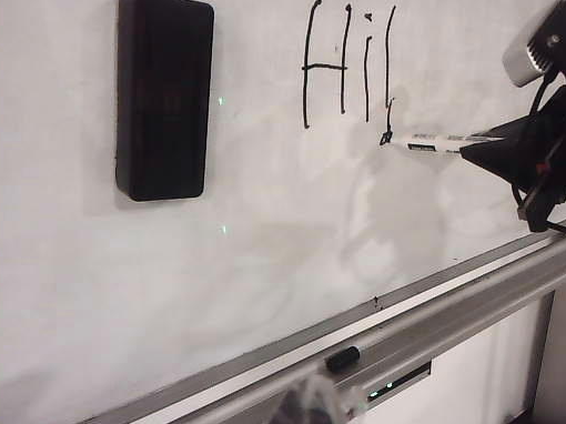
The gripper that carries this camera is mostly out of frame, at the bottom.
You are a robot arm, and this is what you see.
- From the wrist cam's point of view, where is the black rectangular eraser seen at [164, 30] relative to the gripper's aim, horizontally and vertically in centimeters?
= 10.2 left, 2.4 up
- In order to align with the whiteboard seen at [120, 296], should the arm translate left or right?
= left
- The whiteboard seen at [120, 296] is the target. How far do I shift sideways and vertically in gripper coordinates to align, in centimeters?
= 15.6 left, 15.2 down
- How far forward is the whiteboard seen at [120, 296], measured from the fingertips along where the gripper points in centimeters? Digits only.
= 21.6
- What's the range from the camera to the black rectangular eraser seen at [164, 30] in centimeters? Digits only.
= 29.9
